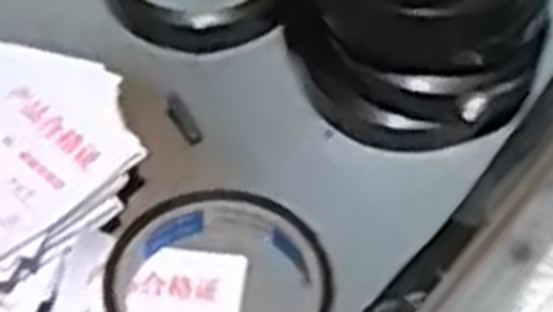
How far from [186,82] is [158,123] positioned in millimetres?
27

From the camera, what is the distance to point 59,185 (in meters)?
0.57

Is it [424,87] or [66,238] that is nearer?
[66,238]

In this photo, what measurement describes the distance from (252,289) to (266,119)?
0.09 metres

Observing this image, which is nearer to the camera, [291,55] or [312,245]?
[312,245]

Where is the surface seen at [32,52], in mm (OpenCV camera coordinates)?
(-112, -48, 624)

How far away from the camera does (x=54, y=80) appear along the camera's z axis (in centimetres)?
61.2

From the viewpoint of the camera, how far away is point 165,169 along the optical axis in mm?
615

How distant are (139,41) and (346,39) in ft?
0.35

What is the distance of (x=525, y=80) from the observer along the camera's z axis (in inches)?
25.01

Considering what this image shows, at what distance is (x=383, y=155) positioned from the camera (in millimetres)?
619

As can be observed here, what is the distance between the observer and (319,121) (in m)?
0.63

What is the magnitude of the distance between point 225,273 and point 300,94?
102 mm

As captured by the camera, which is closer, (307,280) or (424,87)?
(307,280)

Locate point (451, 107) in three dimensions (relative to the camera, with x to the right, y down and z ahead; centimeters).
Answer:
(7.9, -2.2, 63.0)

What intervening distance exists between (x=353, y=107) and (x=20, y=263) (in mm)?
175

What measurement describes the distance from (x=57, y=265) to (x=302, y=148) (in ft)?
0.41

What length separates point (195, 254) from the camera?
1.930 ft

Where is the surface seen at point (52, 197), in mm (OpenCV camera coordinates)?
(-94, 17, 571)

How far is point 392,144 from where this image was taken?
2.051 feet

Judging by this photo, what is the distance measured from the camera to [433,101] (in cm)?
62.8
